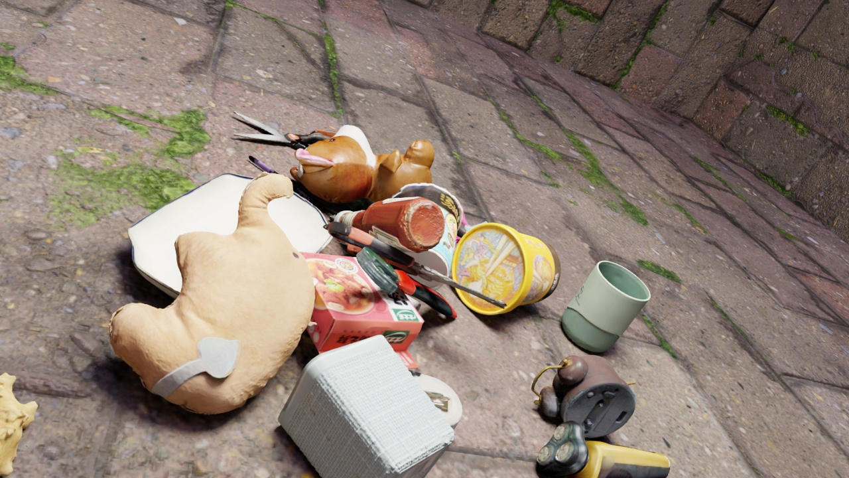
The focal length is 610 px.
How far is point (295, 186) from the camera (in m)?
0.843
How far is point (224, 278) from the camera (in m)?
0.500
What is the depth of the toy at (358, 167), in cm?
85.5
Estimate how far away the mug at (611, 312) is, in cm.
85.4
